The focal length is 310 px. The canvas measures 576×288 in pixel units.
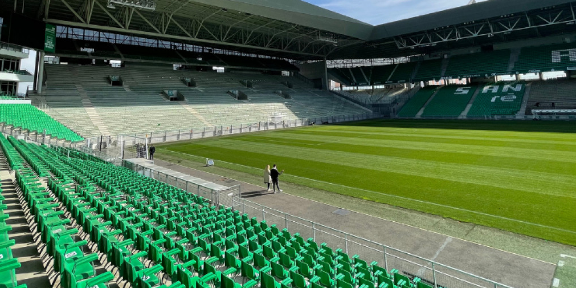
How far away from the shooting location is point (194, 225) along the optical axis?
26.9ft

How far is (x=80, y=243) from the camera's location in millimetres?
5389

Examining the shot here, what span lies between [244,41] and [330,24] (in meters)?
14.6

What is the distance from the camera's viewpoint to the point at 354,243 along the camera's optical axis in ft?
25.9

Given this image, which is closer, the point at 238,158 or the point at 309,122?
the point at 238,158

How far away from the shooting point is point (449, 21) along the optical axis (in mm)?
42313

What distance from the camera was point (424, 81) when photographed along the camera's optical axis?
2390 inches

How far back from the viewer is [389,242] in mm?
8599

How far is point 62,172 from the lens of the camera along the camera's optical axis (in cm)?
1159

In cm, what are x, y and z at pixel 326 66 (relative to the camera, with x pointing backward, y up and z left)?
(-6643, 1658, -809)

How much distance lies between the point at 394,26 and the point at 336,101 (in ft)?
60.4

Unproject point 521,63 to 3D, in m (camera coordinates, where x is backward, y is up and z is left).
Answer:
(-49.03, 12.72, -36.59)

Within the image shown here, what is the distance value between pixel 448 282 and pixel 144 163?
1500 centimetres

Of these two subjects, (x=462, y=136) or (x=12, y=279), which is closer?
(x=12, y=279)

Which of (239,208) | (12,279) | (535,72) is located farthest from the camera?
(535,72)

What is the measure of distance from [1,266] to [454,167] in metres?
18.6

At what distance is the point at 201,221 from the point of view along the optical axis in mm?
8485

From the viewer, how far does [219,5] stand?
3087 centimetres

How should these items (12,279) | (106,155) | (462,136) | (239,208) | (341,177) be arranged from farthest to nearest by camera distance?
1. (462,136)
2. (106,155)
3. (341,177)
4. (239,208)
5. (12,279)

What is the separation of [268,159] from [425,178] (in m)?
10.3

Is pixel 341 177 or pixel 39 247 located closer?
pixel 39 247

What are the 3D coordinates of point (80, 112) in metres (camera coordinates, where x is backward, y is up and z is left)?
(-33.36, 3.45, 22.40)

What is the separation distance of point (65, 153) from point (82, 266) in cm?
1813
